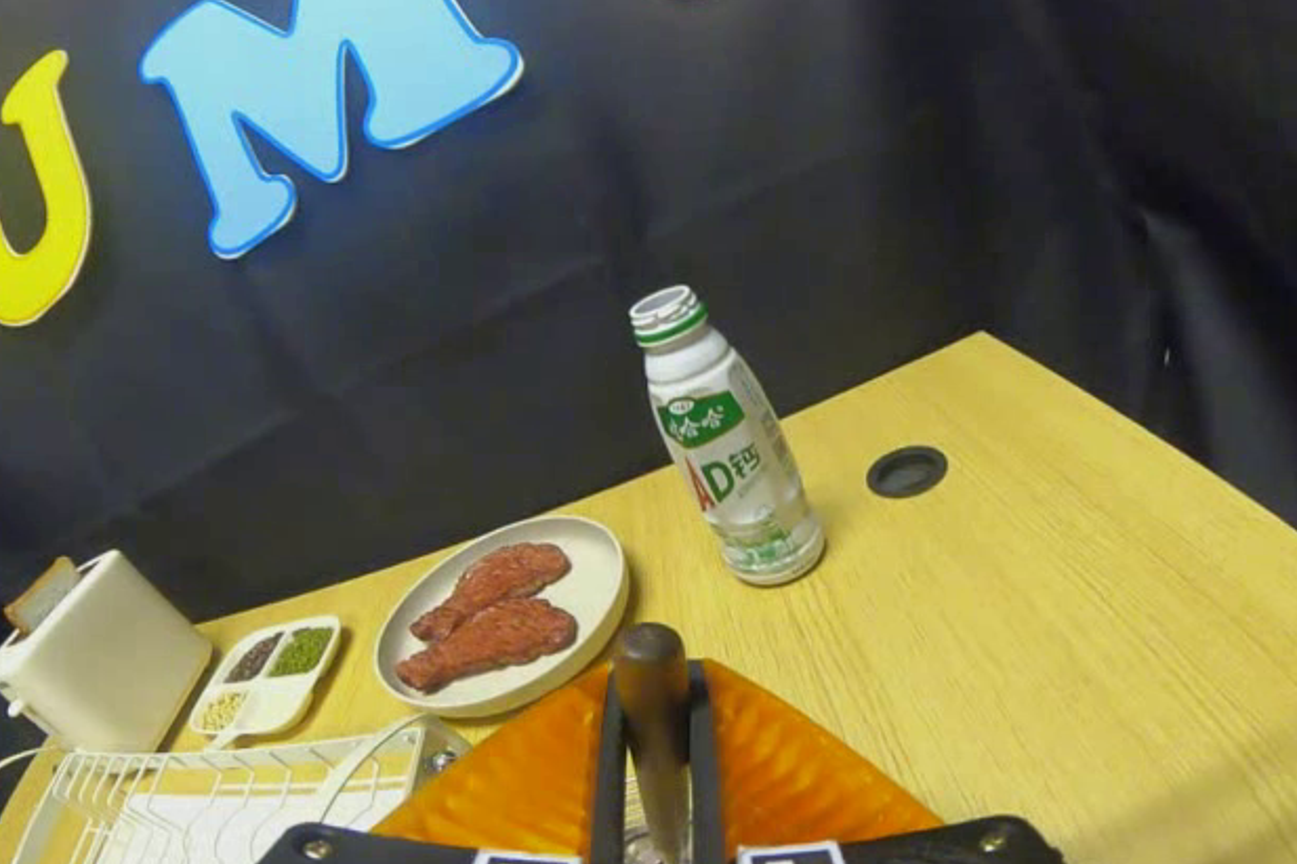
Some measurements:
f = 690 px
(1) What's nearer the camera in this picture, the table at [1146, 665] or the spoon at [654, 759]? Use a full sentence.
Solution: Checking the table at [1146, 665] against the spoon at [654, 759], the one with less depth is the spoon.
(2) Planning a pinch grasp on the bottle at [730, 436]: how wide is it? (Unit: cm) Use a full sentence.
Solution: To grasp the bottle at [730, 436], the gripper must open about 5.8 cm.
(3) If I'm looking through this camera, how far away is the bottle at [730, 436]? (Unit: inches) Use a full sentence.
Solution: The distance from the camera to the bottle at [730, 436] is 12.9 in.
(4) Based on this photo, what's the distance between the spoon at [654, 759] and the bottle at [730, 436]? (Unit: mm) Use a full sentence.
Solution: The distance of the spoon at [654, 759] from the bottle at [730, 436] is about 222 mm.
